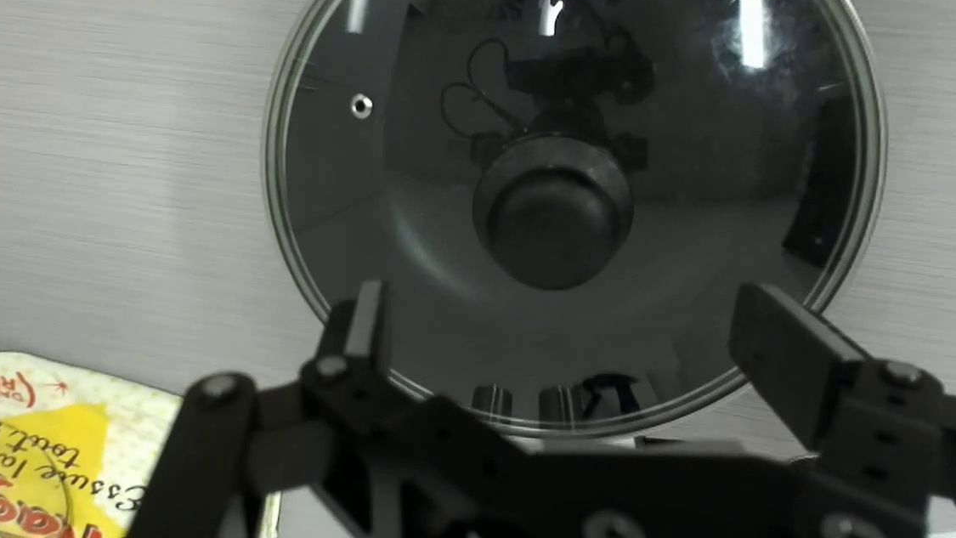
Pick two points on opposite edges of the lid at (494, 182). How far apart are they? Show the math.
Physical size ≈ 25.0 cm
Edges: (265, 182), (880, 182)
Apparent size = 880 - 265 = 615 px
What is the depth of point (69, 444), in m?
0.51
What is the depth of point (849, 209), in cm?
24.7
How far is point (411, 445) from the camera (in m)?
0.09
